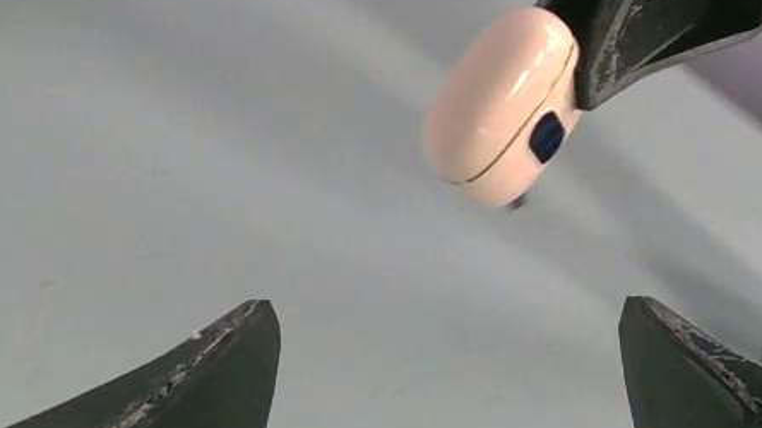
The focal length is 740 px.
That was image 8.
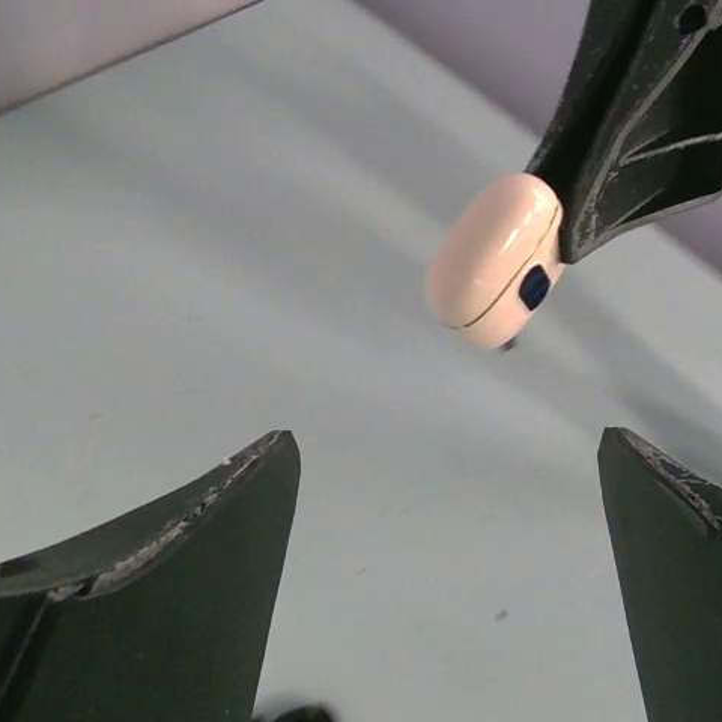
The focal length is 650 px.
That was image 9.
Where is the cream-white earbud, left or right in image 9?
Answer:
right
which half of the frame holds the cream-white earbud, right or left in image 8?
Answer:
right
